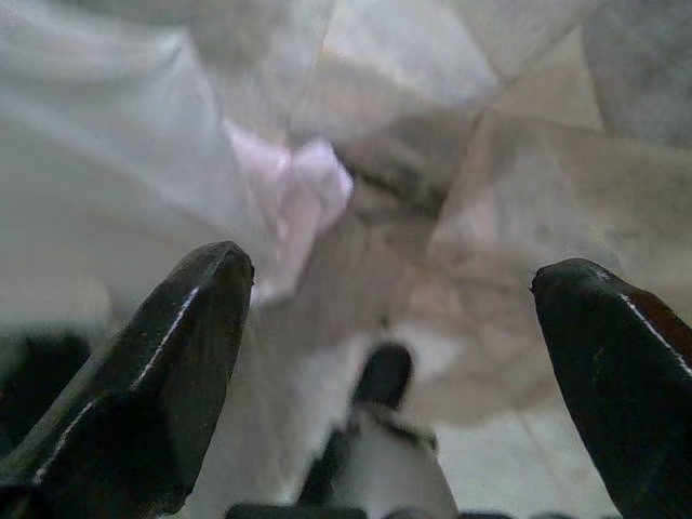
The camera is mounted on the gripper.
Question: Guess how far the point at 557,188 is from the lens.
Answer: From the lens, the point at 557,188 is about 64.3 cm away.

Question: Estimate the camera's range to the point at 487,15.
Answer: The point at 487,15 lies at roughly 67.7 cm from the camera.

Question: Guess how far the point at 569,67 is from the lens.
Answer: Relative to the camera, the point at 569,67 sits at a depth of 66.0 cm.

